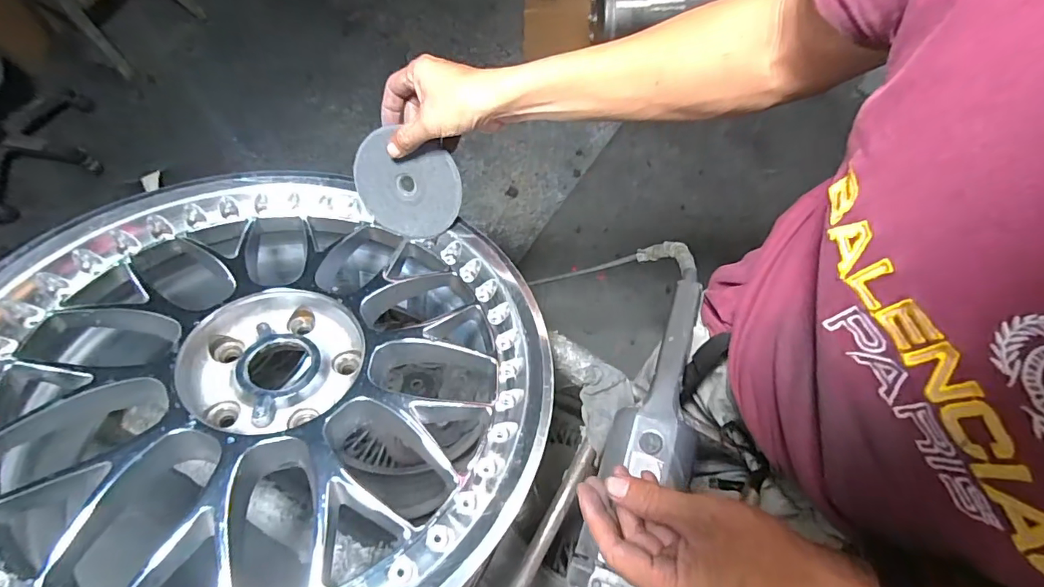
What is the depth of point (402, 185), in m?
0.50
